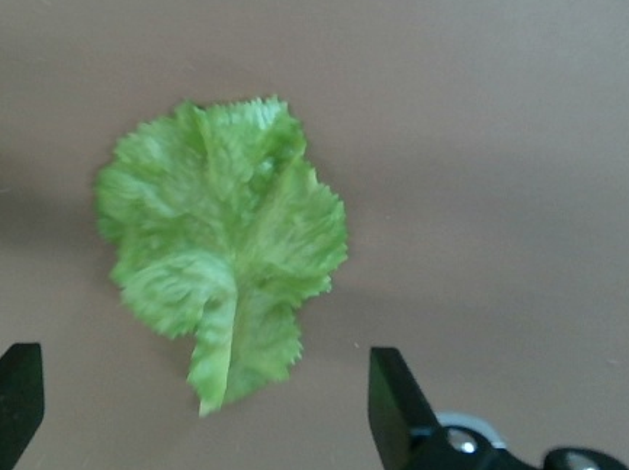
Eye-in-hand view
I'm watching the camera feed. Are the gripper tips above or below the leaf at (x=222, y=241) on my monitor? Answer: In the camera image, the gripper tips are below the leaf at (x=222, y=241).
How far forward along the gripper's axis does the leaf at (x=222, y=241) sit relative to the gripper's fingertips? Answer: It's 11.0 cm.
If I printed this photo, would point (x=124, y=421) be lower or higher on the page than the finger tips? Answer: Point (x=124, y=421) is lower in the photo.
